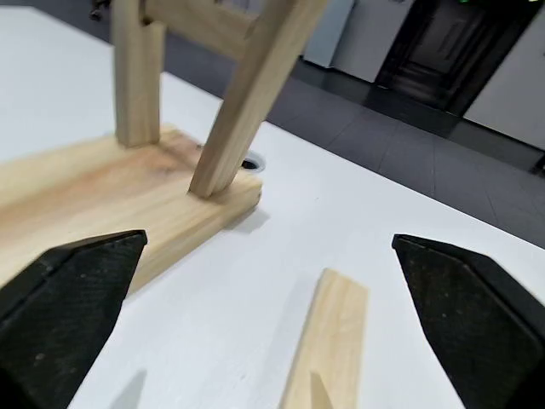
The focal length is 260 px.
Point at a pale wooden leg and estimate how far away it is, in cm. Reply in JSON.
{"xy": [284, 25], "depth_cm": 13.7}
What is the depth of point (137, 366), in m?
0.135
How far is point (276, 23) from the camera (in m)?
0.138
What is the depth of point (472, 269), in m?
0.063
